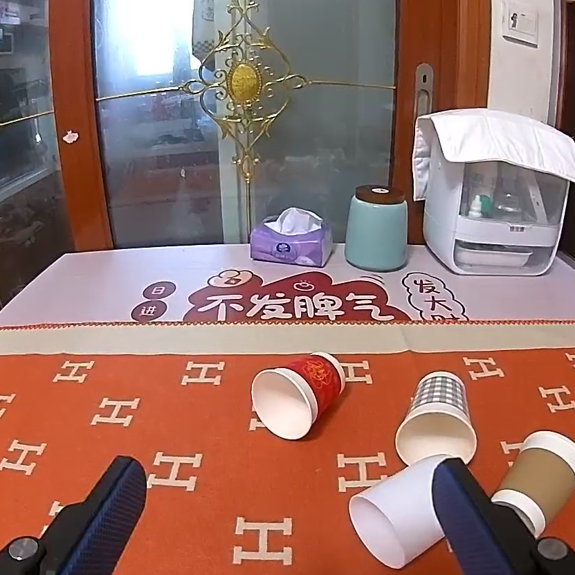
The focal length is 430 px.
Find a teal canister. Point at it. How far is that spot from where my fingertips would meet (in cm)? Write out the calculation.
Where the fingertips would meet: pixel (290, 450), depth ≈ 13.1 cm
Teal canister: pixel (376, 228), depth ≈ 71.7 cm
Forward = object depth - fingertip depth = 71.7 - 13.1 = 58.6 cm
Right of the fingertips ≈ 14.8 cm
Down from the fingertips ≈ -23.0 cm
Straight-line distance = √(forward² + right² + down²) = √(58.6² + 14.8² + (-23.0)²) = 64.7 cm
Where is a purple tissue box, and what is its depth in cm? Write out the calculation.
Pixel: (291, 239)
Opposite edges: (251, 232), (329, 240)
Apparent size = √((329 - 251)² + (240 - 232)²) = 78 px
Physical size ≈ 14.5 cm
Depth = focal length × physical size / apparent size = 430 × 14.5 / 78 = 79.9 cm
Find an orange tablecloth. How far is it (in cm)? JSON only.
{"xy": [11, 460], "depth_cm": 37.3}
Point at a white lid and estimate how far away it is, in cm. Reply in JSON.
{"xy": [562, 453], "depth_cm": 30.4}
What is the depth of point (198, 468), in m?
0.39
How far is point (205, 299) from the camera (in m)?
0.67
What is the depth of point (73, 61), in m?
0.64
